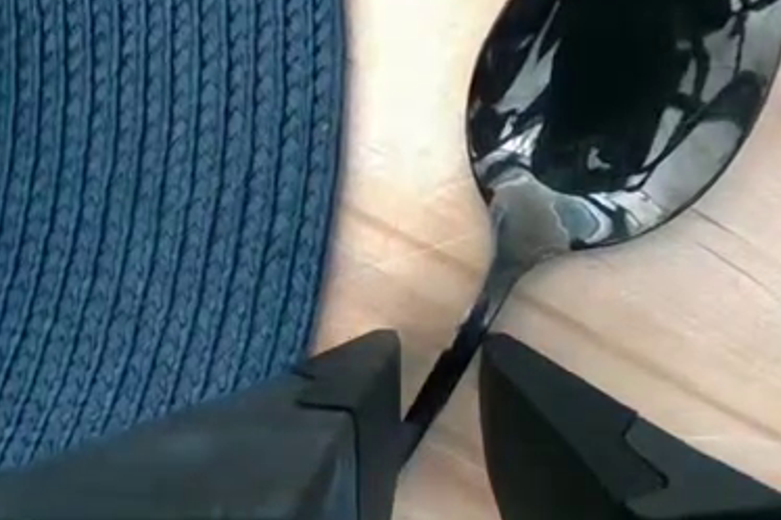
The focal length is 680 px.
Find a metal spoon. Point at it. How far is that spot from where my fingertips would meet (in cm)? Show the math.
Where the fingertips would meet: pixel (446, 365), depth ~ 10.9 cm
Metal spoon: pixel (617, 84), depth ~ 9.6 cm
Ahead = object depth - fingertip depth = 9.6 - 10.9 = -1.3 cm
Right of the fingertips ~ 2.3 cm
Down from the fingertips ~ -4.2 cm
Total distance = sqrt(ahead**2 + right**2 + down**2) = sqrt((-1.3)**2 + 2.3**2 + (-4.2)**2) = 5.0 cm
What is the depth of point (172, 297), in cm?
11.4
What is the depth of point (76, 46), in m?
0.118
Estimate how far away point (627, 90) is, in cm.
9.6
